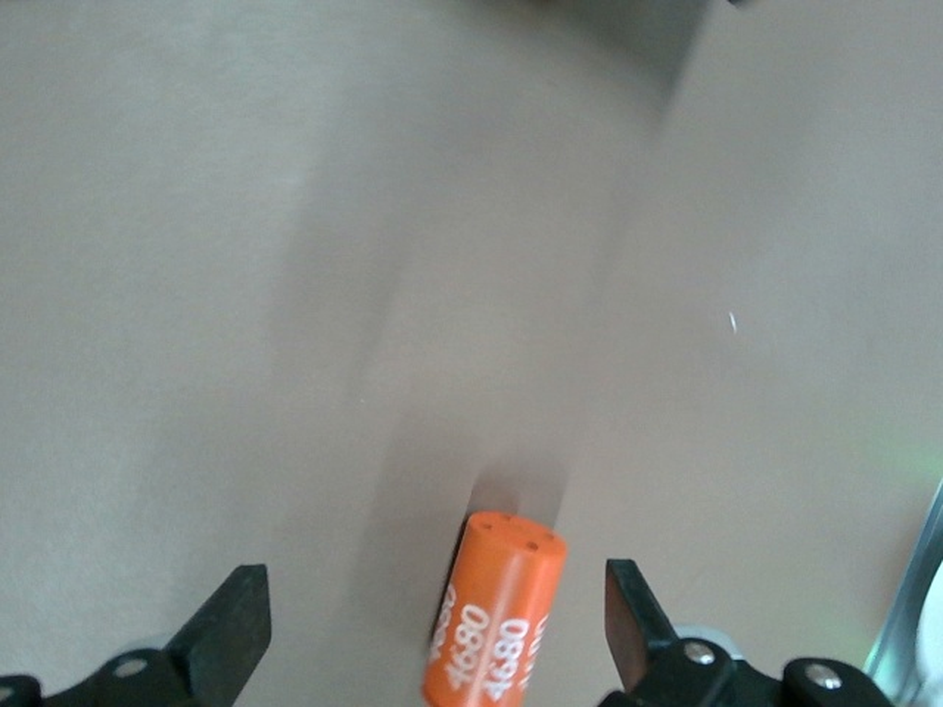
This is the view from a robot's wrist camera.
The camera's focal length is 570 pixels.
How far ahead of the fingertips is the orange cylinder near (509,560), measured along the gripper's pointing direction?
Approximately 0.067m

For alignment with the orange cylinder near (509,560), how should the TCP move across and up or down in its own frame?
0.024m right, 0.026m down

